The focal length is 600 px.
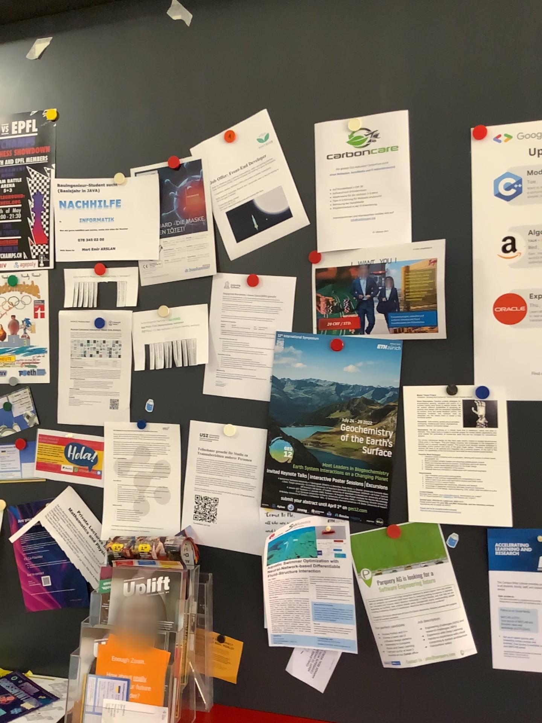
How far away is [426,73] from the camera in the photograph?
132 centimetres

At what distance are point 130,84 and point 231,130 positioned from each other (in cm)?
31

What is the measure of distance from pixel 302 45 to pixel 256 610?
1.33m

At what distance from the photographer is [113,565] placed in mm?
1448

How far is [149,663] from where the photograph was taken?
1.29m

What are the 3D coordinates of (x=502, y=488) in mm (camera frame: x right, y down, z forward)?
(488, 283, 1261)

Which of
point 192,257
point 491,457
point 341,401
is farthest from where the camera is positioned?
point 192,257

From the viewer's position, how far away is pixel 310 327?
139 cm

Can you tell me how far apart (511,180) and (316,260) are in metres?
0.44

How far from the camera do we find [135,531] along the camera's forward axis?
1.51 metres

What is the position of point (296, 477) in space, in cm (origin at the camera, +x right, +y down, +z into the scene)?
(6, 29, 139)

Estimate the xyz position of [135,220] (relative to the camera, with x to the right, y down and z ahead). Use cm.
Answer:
(-34, -34, 152)

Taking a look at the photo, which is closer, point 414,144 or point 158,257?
point 414,144

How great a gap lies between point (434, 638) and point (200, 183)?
1.16 meters

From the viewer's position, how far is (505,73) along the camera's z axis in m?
1.28

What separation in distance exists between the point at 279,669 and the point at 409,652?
0.31 meters

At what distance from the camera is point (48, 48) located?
1598 mm

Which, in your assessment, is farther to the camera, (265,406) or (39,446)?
(39,446)

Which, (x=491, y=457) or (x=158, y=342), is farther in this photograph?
(x=158, y=342)

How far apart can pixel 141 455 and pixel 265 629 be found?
1.68ft

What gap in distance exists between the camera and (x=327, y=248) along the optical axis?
1.38m

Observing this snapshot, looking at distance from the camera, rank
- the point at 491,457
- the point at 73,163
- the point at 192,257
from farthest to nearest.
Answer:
1. the point at 73,163
2. the point at 192,257
3. the point at 491,457

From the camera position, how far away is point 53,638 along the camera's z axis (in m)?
1.57
